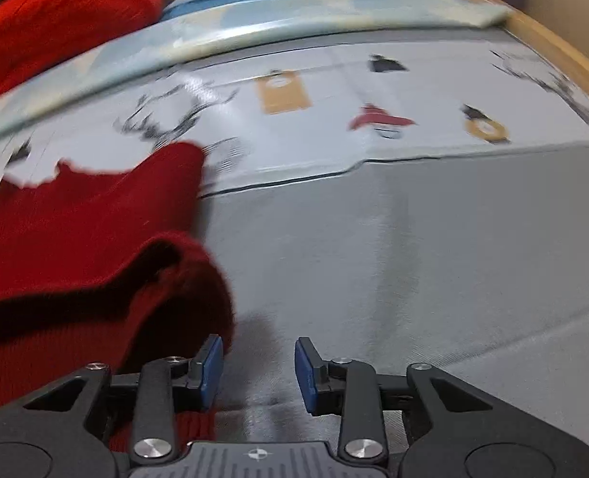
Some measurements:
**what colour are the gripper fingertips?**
dark blue

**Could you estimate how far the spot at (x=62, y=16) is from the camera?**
60.9 cm

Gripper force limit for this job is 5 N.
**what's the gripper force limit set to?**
5 N

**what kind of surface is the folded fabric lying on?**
a grey cloth-like surface

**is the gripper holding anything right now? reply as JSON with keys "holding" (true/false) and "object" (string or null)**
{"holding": false, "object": null}

